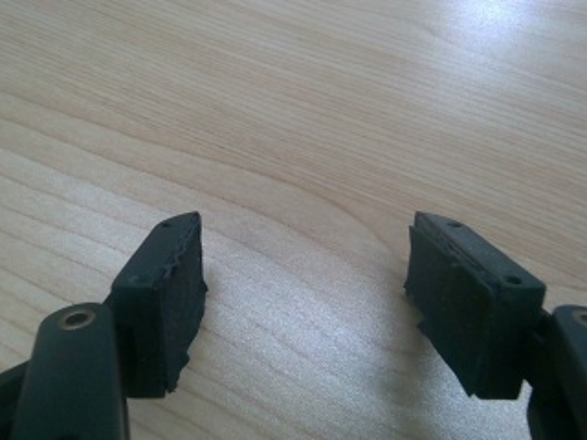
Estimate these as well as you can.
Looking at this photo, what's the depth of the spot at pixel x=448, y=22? 17.1 cm
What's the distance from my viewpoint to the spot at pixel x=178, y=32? 16.4 cm
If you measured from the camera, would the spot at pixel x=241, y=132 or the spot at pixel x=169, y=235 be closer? the spot at pixel x=169, y=235
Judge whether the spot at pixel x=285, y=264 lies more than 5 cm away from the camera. yes
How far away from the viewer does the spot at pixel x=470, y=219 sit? 12.1 cm
